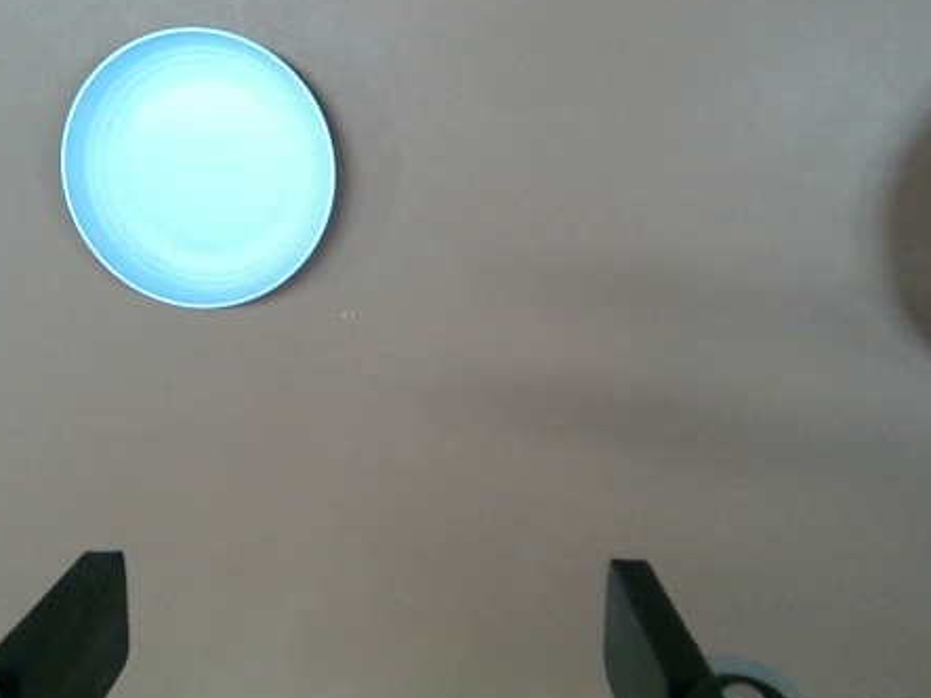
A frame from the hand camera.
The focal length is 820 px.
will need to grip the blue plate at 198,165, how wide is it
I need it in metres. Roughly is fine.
0.20
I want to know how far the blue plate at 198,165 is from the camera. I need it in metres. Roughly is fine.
0.60
